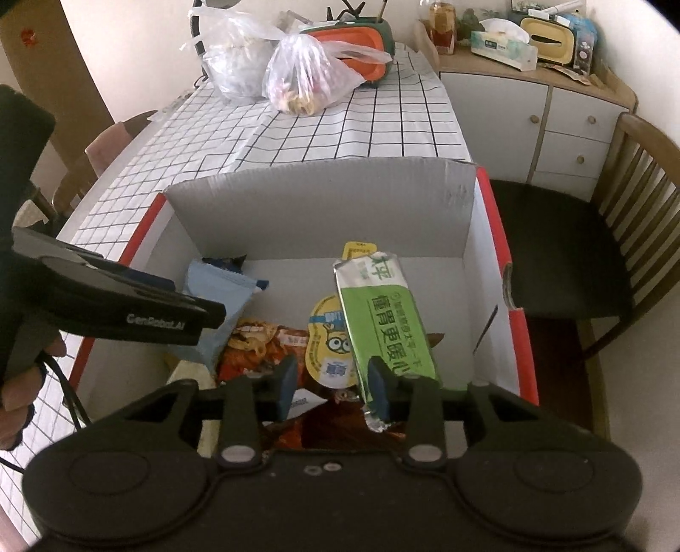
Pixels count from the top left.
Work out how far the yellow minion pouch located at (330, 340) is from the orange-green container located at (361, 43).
approximately 543 millimeters
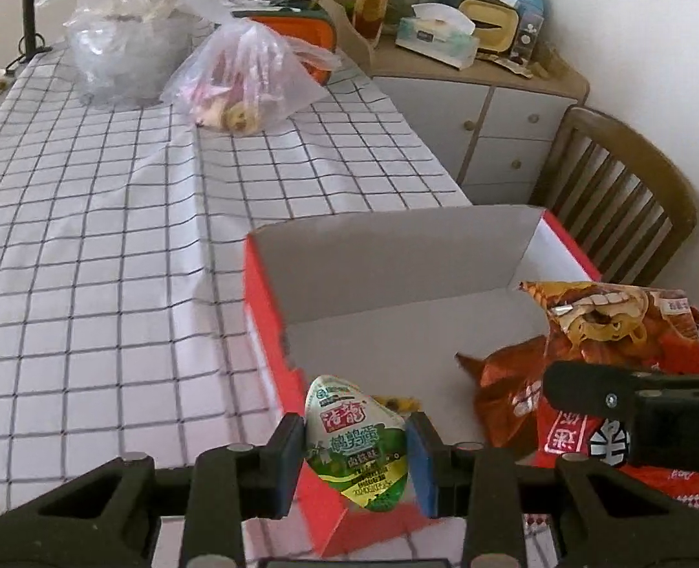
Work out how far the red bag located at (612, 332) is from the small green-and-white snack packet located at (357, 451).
approximately 111 millimeters
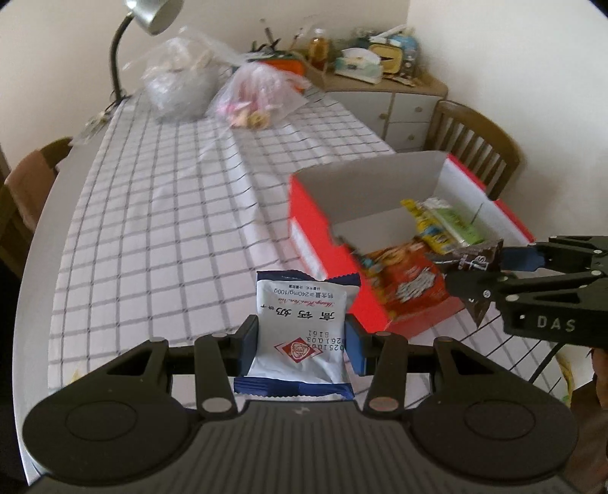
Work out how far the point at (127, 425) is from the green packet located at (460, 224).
approximately 402 millimeters
